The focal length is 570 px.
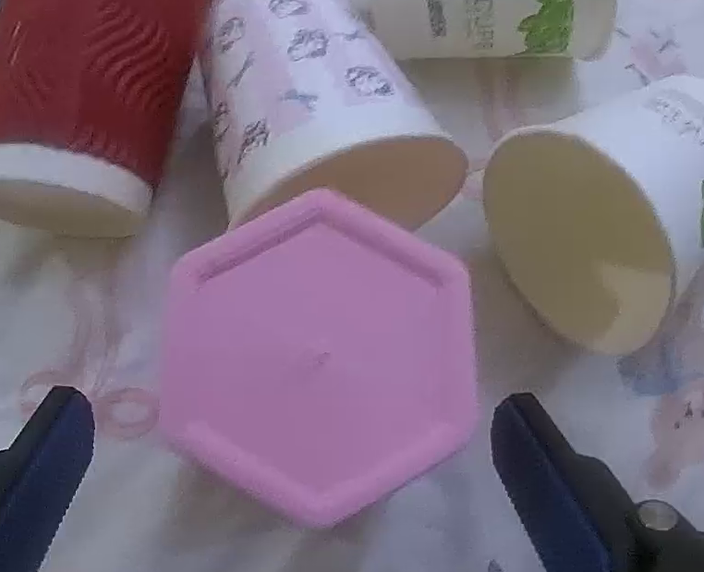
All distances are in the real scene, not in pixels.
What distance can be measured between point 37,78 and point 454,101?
0.469 ft

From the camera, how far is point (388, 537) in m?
0.16

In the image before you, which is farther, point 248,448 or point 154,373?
point 154,373

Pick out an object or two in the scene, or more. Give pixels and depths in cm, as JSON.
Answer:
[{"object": "pink hexagonal cup", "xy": [319, 359], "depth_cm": 8.4}]

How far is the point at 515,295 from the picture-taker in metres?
0.18

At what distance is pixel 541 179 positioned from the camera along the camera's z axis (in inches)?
5.81

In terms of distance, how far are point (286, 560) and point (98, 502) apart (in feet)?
0.20

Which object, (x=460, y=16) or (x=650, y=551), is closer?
(x=650, y=551)

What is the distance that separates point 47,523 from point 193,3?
0.505 feet

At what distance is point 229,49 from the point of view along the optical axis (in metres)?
0.14

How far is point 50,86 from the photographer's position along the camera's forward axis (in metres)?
0.13

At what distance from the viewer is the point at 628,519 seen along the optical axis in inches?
3.02

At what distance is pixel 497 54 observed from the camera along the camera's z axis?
18.7cm

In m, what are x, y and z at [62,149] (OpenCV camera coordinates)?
(-0.074, -0.035, 0.129)

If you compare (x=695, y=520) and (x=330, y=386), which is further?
(x=695, y=520)

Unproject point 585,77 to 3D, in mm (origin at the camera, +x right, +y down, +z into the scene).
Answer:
(97, -82, 207)

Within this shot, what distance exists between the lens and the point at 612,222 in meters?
0.13

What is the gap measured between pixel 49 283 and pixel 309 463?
0.442 ft
